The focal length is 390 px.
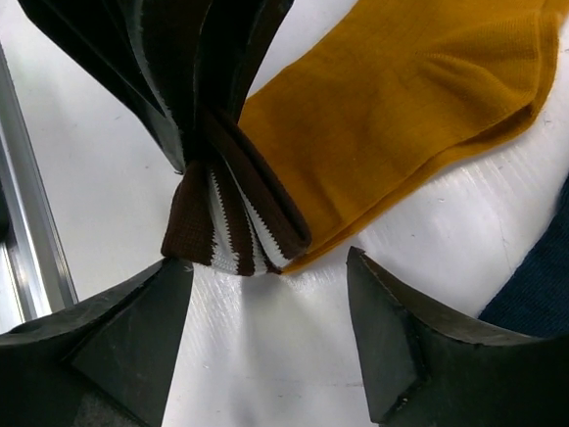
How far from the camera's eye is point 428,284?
162 mm

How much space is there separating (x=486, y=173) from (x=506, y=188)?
0.010 meters

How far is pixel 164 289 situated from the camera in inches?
4.60

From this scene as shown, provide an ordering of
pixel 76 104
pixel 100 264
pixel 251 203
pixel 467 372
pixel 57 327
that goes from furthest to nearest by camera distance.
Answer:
pixel 76 104, pixel 100 264, pixel 251 203, pixel 57 327, pixel 467 372

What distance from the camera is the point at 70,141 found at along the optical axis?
0.733 ft

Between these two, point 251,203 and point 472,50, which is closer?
point 251,203

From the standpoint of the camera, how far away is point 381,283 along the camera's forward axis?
0.105 metres

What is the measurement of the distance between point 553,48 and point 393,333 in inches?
5.85

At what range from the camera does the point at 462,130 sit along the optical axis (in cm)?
16.2

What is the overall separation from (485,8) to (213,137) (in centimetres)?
13.7

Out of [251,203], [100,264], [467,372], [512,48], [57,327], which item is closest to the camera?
[467,372]

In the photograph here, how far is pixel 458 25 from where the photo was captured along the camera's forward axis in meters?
0.172

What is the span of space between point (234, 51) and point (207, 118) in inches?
1.01

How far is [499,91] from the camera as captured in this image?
16.0 centimetres

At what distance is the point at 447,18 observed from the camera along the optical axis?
0.572ft

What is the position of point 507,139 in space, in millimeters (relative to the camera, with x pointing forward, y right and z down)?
(161, 94, -31)

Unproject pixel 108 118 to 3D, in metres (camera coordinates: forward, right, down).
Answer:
(0.219, -0.102, -0.054)

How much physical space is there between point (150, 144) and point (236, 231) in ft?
0.325

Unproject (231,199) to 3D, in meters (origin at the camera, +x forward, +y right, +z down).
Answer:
(0.142, -0.020, -0.005)

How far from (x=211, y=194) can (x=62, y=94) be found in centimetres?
15.5

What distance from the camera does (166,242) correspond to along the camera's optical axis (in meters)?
0.130

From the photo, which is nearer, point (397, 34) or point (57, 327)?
point (57, 327)

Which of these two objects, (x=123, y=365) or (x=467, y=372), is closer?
(x=467, y=372)
